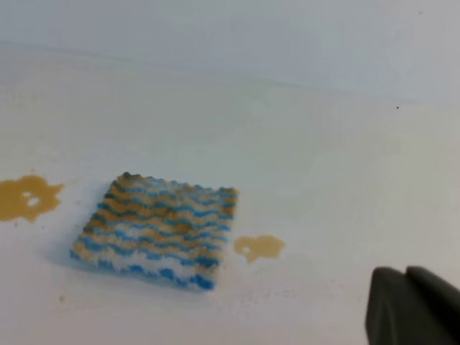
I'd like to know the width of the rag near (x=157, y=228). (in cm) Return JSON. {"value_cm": 10.3}
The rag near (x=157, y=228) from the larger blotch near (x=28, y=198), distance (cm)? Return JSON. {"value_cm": 10.7}
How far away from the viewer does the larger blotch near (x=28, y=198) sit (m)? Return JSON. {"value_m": 0.347}
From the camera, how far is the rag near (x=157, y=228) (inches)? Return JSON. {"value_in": 13.0}
